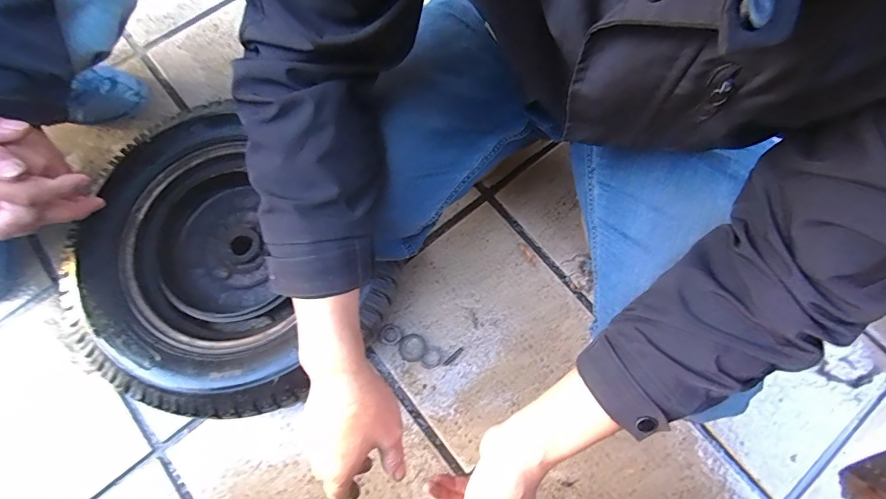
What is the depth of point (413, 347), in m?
0.659
